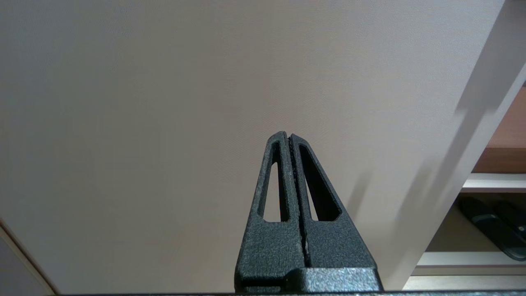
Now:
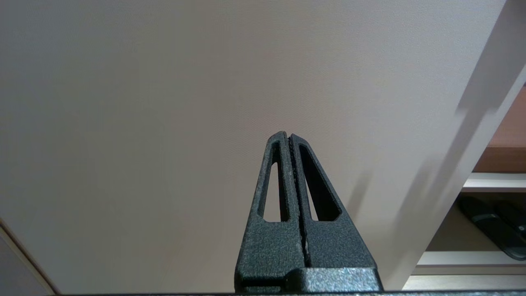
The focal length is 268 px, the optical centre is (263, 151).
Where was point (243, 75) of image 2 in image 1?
[242, 75]
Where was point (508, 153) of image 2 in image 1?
[508, 153]
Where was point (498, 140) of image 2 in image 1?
[497, 141]
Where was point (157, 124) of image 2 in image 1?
[157, 124]
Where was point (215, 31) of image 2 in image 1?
[215, 32]
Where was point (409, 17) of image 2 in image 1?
[408, 18]
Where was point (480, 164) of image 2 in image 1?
[479, 165]
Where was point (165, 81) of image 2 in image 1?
[165, 81]
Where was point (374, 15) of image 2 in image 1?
[373, 16]
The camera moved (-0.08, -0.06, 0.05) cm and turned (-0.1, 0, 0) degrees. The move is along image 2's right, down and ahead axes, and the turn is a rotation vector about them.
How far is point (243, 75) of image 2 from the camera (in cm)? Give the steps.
Match in image 1: (242, 75)
Lens distortion: small
Corrected for the turn = (242, 75) rotated by (0.1, 0, 0) degrees = (242, 74)
Shift in x = 242 − 243 = -1 px, too small to triangulate
Estimated depth ≈ 40.0 cm
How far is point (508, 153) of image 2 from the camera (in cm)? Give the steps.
Match in image 1: (508, 153)
Lens distortion: small
Corrected for the turn = (508, 153) rotated by (0.1, 0, 0) degrees = (508, 153)
Shift in x = 508 − 508 = 0 px, too small to triangulate
Estimated depth ≈ 69.6 cm
